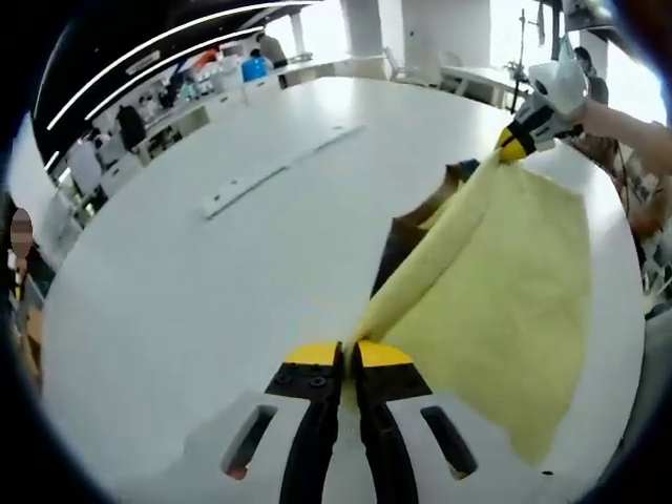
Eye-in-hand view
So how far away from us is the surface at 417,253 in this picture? I'd estimate 15.0 centimeters.
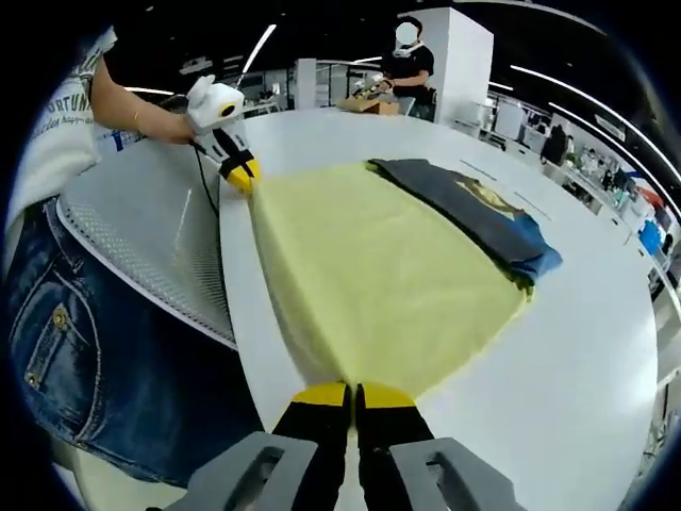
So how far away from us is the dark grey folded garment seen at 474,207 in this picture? I'd estimate 29.3 centimeters.
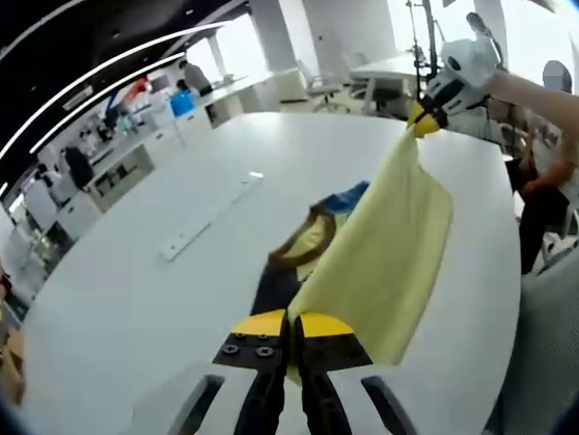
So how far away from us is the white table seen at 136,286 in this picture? I'd estimate 35.8 centimeters.
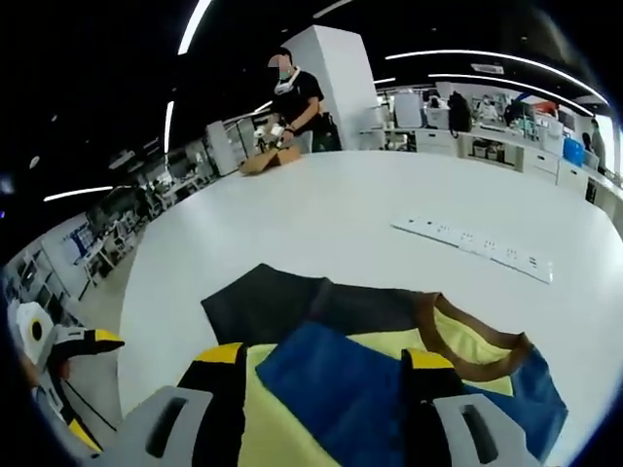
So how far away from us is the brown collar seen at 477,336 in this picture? I'd estimate 14.8 centimeters.
